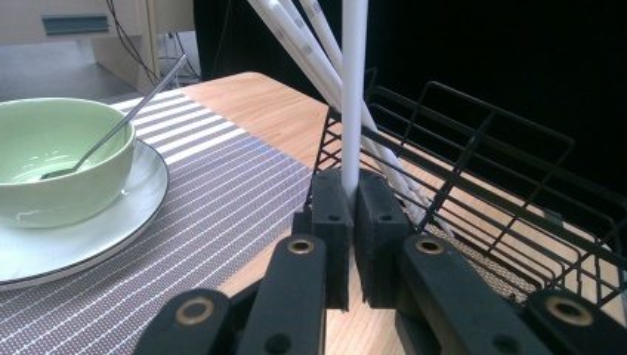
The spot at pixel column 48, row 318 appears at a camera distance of 20.4 centimeters.
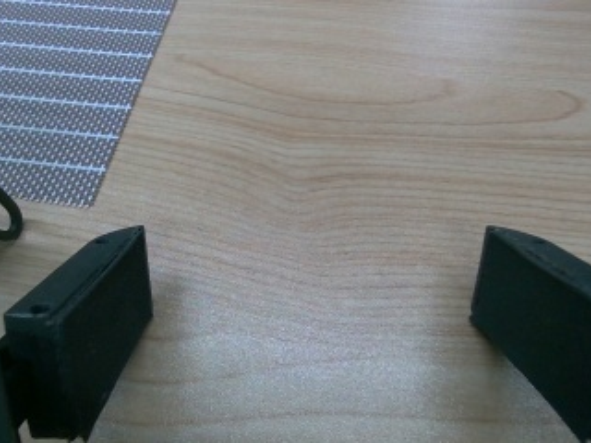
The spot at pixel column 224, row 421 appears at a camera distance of 9.0 centimeters.
